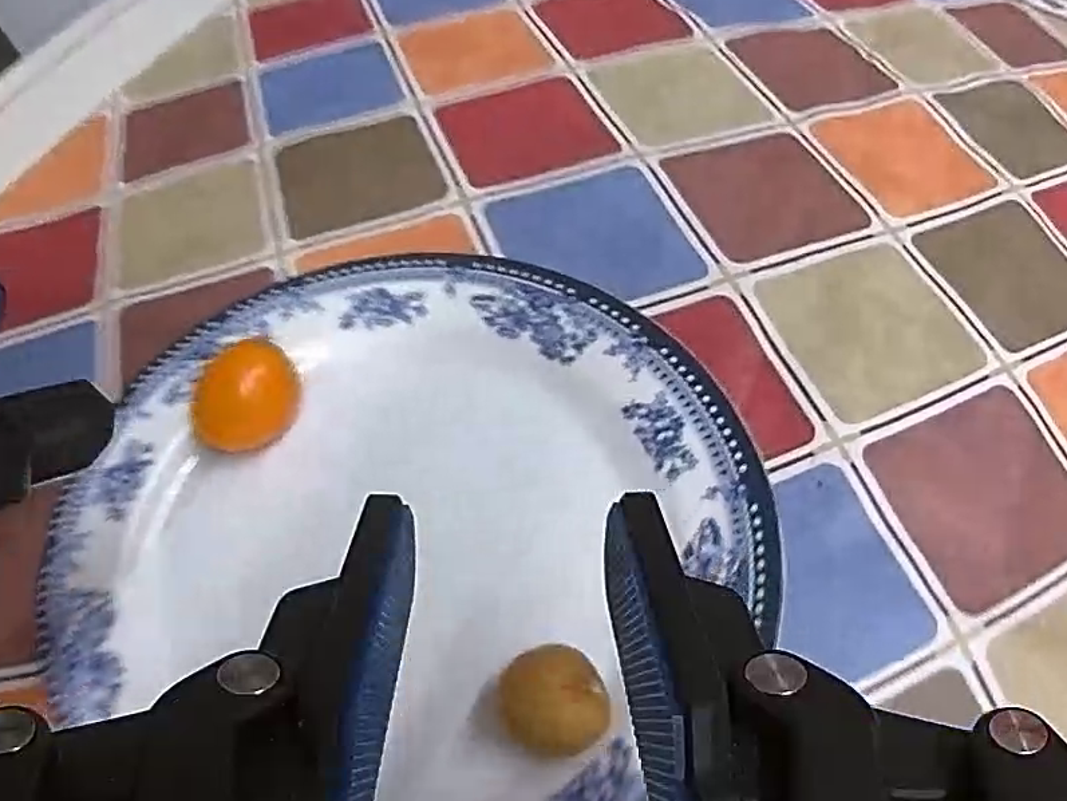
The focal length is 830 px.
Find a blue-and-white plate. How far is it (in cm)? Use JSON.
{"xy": [471, 448], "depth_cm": 25.0}
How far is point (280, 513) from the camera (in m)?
0.24
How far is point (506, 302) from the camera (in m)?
0.28
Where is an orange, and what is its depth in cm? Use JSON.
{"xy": [247, 397], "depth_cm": 24.3}
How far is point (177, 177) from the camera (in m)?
0.36
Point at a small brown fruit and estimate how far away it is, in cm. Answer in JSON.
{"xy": [554, 702], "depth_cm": 17.8}
